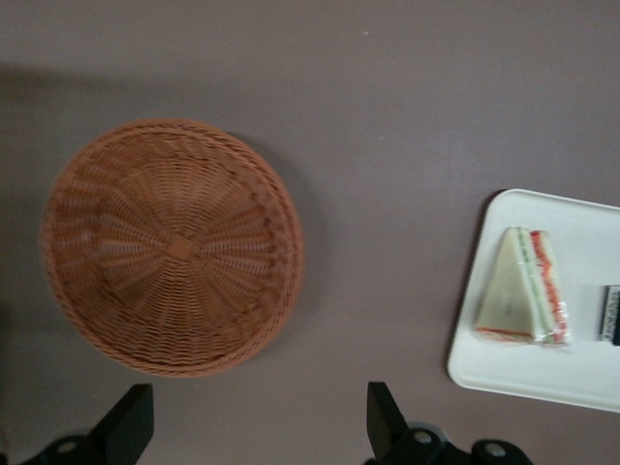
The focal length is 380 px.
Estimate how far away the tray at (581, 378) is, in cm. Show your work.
True size ≈ 26.8 cm
Edge pixels: (531, 397), (563, 197)
Size in pixels = sqrt((563 - 531)^2 + (397 - 197)^2) = 203 px
Depth = focal length * true size / size in pixels = 380 * 26.8 / 203 = 50.2 cm
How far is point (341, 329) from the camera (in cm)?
48.7
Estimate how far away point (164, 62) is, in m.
0.436
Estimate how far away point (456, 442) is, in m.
0.513
